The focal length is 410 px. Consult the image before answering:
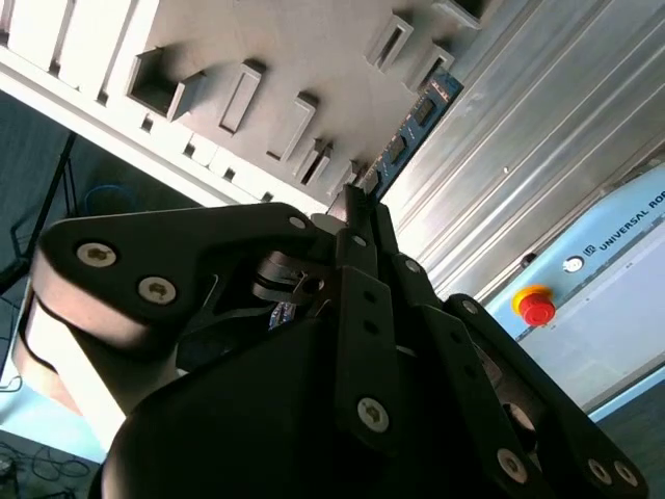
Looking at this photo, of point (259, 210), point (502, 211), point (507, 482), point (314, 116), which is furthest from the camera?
point (502, 211)

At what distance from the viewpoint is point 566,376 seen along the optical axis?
436 mm

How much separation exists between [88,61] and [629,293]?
0.512 meters

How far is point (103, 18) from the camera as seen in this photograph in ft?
1.003

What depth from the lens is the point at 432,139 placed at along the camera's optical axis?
0.343 meters

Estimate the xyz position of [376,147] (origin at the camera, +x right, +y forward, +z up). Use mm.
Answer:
(38, 344, 83)

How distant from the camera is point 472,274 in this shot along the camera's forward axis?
1.363 feet

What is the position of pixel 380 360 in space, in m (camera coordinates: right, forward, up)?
(0.010, 0.080, -0.022)

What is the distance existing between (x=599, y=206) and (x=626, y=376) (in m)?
0.225

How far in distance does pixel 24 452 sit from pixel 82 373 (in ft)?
8.824

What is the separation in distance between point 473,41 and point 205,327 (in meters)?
0.296

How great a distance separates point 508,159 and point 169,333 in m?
0.342

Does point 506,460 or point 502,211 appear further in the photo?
point 502,211

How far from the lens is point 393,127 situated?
1.099 ft

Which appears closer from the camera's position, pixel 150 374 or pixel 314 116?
pixel 150 374

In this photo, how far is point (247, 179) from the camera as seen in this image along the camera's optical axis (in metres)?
0.371

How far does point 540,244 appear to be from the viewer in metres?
0.391

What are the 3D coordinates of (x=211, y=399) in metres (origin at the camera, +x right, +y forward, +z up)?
(-0.019, 0.064, -0.024)

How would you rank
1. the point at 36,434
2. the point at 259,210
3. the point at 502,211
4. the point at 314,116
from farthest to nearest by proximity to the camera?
1. the point at 36,434
2. the point at 502,211
3. the point at 314,116
4. the point at 259,210

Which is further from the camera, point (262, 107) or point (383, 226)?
point (262, 107)

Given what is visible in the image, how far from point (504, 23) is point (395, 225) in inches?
7.14

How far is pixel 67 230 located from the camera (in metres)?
0.077

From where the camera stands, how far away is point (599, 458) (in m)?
0.086
